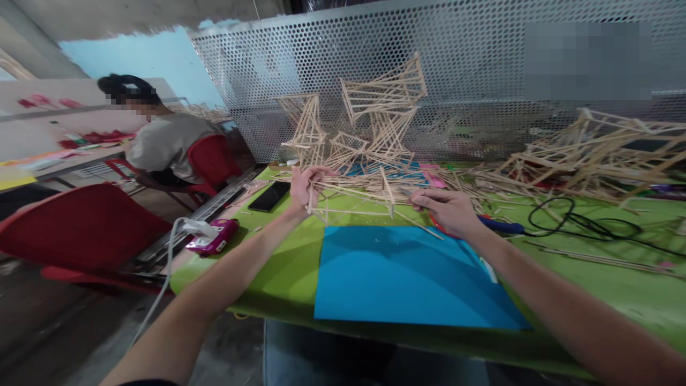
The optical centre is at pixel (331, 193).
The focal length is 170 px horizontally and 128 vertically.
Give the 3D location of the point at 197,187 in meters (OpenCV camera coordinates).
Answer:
(-1.073, -0.059, 1.353)

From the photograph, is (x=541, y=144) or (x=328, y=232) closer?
(x=328, y=232)

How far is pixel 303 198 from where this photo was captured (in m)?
0.308

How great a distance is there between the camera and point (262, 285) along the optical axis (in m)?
0.300

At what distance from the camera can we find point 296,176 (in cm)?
29.7

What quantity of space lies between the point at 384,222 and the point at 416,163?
0.401 m

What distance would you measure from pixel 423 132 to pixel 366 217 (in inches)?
23.38

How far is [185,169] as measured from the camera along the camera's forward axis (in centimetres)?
119.5

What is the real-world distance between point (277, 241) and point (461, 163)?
72.1 cm

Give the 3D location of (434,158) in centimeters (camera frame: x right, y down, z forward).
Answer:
(40.7, -18.4, 66.4)

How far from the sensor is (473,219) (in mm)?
275

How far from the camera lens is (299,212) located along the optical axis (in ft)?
1.034

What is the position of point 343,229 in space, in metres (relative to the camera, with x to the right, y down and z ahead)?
(0.028, 0.113, 0.398)

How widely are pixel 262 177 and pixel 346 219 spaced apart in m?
0.405

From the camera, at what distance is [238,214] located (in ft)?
1.533

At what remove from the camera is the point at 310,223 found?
1.387 feet

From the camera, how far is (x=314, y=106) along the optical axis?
465 mm

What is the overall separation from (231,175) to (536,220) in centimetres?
191.1

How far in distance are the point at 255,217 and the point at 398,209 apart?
1.247 ft
